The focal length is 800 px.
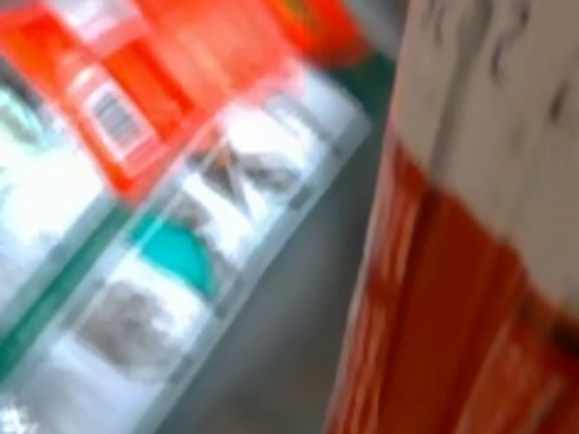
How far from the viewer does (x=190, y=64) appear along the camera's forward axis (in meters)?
0.392

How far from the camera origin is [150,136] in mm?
391

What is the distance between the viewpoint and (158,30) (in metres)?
0.392

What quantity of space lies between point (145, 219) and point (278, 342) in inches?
3.50

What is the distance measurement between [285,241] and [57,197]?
11.3 cm

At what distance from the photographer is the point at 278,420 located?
1.291 ft

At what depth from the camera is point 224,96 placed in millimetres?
402

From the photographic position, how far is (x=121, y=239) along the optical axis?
387 millimetres

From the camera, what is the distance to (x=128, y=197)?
0.390 m

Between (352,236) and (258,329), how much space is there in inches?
2.75

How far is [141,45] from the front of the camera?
15.35 inches

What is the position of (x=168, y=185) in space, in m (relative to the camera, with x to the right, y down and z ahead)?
(-0.058, -0.016, 0.395)

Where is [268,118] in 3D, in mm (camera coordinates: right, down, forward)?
(-10, -50, 412)

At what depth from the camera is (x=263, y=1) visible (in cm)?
41.1

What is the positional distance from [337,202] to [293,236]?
31 millimetres

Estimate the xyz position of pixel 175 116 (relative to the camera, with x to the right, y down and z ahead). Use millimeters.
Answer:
(-55, -49, 394)
